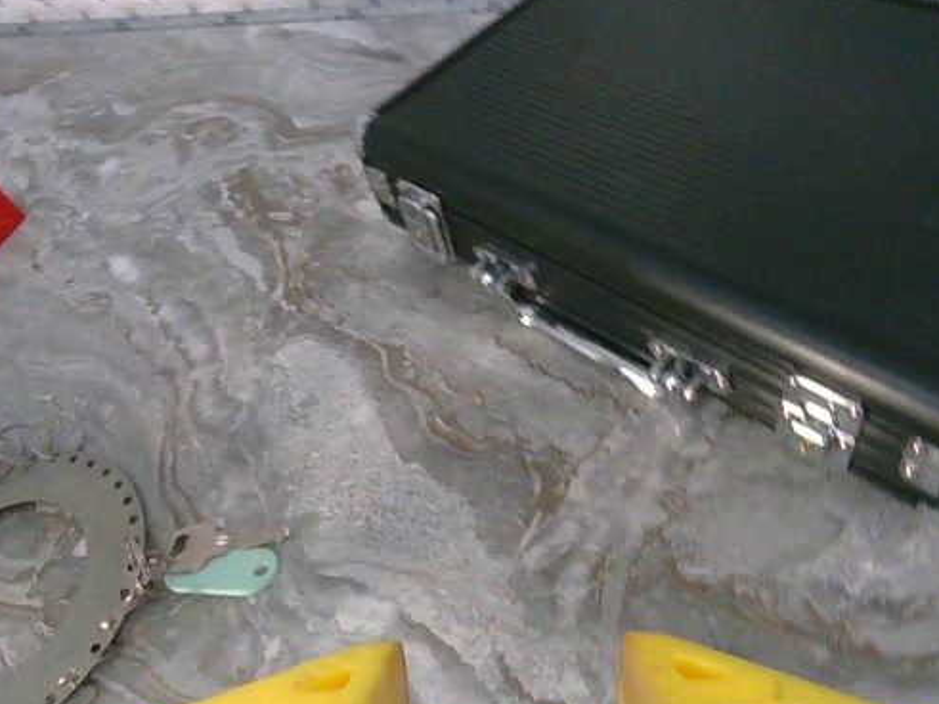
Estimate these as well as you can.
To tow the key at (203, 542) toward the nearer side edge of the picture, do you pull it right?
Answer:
No.
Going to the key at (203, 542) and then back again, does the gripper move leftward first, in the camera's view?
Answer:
Yes.
